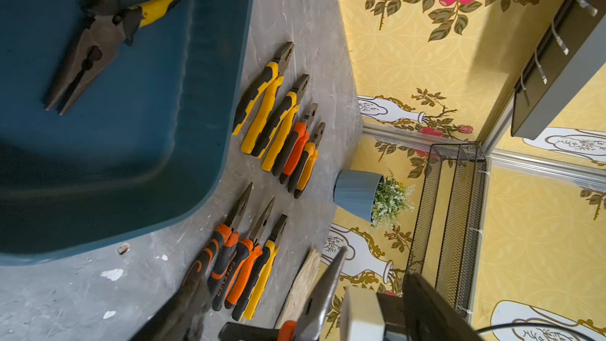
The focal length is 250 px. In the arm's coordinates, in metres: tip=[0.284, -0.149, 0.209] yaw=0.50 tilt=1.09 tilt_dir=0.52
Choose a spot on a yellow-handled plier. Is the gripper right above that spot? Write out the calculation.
Yellow-handled plier: pixel (108, 24)
Spot straight below the gripper: (58, 161)
Offset right in the image ≈ 0.051 m
Offset up in the image ≈ 0.081 m
Image right, in the arm's axes = (cos(yaw), sin(yaw)) = (cos(0.50), sin(0.50)) = (0.878, 0.479)
Image up, in the arm's axes = (-sin(yaw), cos(yaw)) = (-0.479, 0.878)
Move = offset right × image right + offset up × image up = 0.051 × (0.878, 0.479) + 0.081 × (-0.479, 0.878) = (0.006, 0.096) m
New position = tip + move = (0.284, -0.149) + (0.006, 0.096) = (0.290, -0.053) m
Distance to move = √(0.006² + 0.096²) = 0.096 m
Lined up (within 0.02 m)? 0.096 ≥ 0.02, so no
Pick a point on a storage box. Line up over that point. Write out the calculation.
Storage box: pixel (159, 144)
Spot straight below the gripper: (58, 161)
Offset right in the image ≈ 0.071 m
Offset up in the image ≈ -0.017 m, ignoring height (the point only appears above the landing spot because of the viewpoint)
Image right, in the arm's axes = (cos(yaw), sin(yaw)) = (cos(0.50), sin(0.50)) = (0.878, 0.479)
Image up, in the arm's axes = (-sin(yaw), cos(yaw)) = (-0.479, 0.878)
Move = offset right × image right + offset up × image up = 0.071 × (0.878, 0.479) + (-0.017) × (-0.479, 0.878) = (0.070, 0.019) m
New position = tip + move = (0.284, -0.149) + (0.070, 0.019) = (0.354, -0.130) m
Distance to move = √(0.070² + 0.019²) = 0.073 m
Lined up before moving (within 0.02 m)? 0.073 ≥ 0.02, so no
